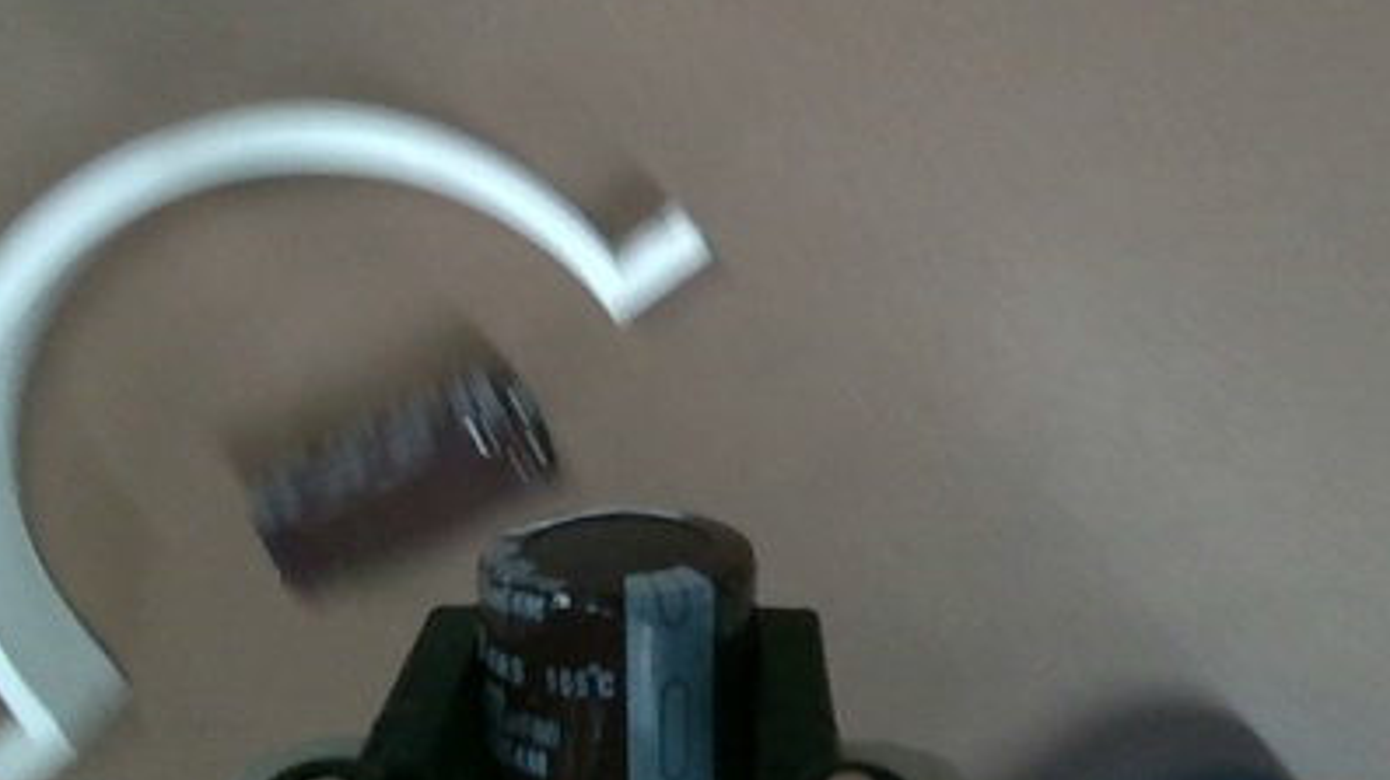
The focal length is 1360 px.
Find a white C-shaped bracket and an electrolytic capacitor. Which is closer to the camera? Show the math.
White C-shaped bracket: pixel (8, 302), depth ≈ 28.5 cm
Electrolytic capacitor: pixel (607, 767), depth ≈ 13.3 cm
Depths: 13.3 < 28.5
Answer: electrolytic capacitor
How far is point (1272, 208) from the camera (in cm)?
31.9
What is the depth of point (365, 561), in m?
0.318
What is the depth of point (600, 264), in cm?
28.6
